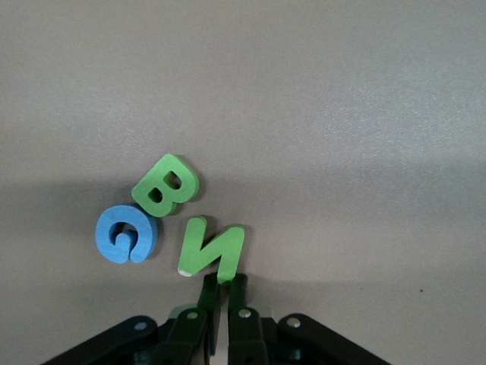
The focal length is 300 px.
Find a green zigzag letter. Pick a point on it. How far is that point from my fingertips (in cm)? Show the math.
Where the fingertips would meet: at (225, 290), depth: about 16.4 cm
Green zigzag letter: at (226, 246), depth: about 15.0 cm
Ahead = object depth - fingertip depth = 15.0 - 16.4 = -1.4 cm
Right of the fingertips: about 0.2 cm
Down from the fingertips: about -2.8 cm
Total distance = sqrt(ahead^2 + right^2 + down^2) = sqrt((-1.4)^2 + 0.2^2 + (-2.8)^2) = 3.1 cm
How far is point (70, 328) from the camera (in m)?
0.165
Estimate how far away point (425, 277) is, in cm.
15.0
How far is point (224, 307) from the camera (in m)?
0.155
